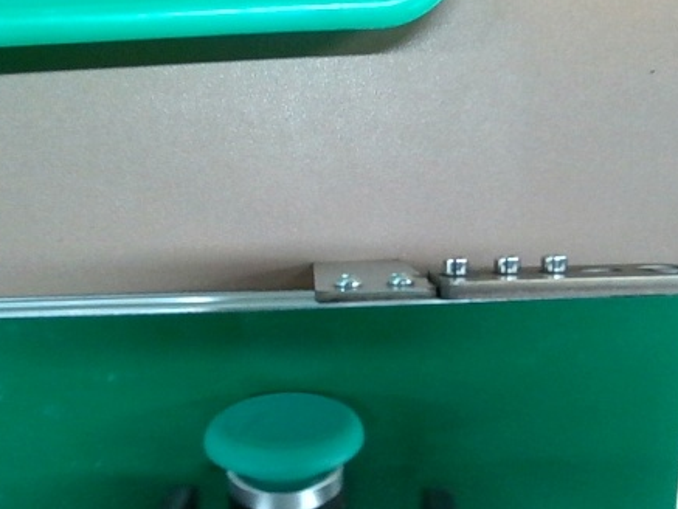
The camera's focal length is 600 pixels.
Depth estimate for the point at (138, 173), please. Report lengths in centimetres.
22.4
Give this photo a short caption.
Green knob-like part beside a screwed metal bracket
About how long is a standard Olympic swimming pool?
An Olympic swimming pool is 50 metres long.
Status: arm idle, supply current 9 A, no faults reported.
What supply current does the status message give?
9 A
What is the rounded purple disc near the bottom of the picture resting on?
It's green, not purple, and sits on a silver ring.
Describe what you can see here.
A rounded green disc on a silver ring is in front of a green panel, with a metal strip and screws along the panel's edge and a plain brownish surface beyond.
